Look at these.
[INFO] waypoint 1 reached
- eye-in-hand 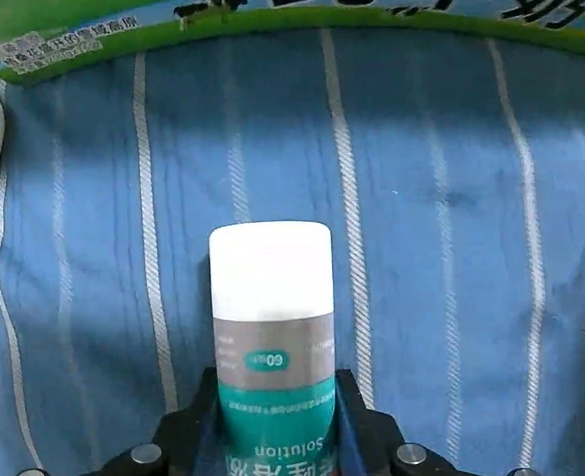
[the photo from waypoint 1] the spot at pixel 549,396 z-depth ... 11.8 centimeters.
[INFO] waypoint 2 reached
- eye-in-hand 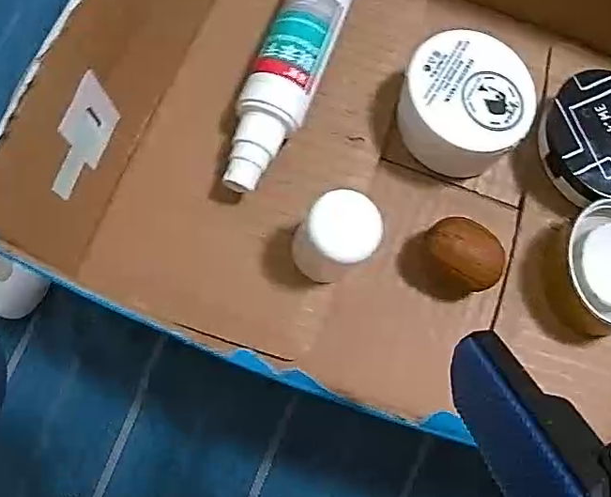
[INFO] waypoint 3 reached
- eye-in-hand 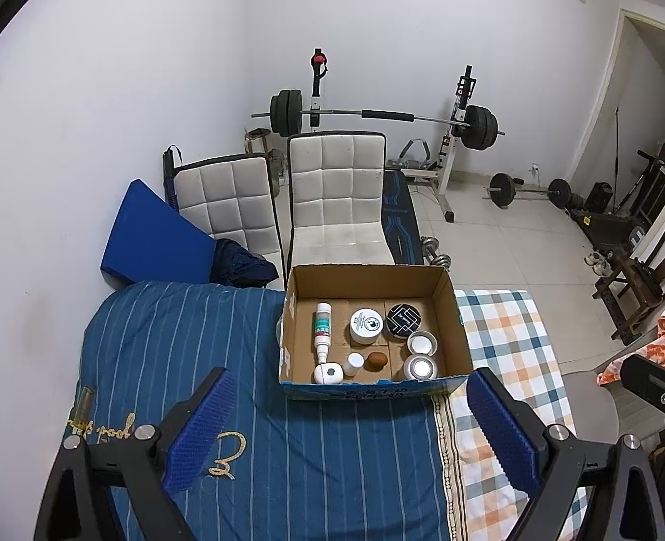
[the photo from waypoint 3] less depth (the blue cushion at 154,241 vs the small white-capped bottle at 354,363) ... The small white-capped bottle.
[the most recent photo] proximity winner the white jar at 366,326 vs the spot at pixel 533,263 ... The white jar at 366,326.
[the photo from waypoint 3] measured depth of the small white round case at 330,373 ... 55.0 centimeters.
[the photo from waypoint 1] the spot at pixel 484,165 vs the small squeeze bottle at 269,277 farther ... The spot at pixel 484,165.
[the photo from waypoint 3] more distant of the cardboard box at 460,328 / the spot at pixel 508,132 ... The spot at pixel 508,132.
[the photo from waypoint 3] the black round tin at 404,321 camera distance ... 61.8 centimeters.
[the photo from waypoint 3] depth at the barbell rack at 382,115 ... 170.3 centimeters.
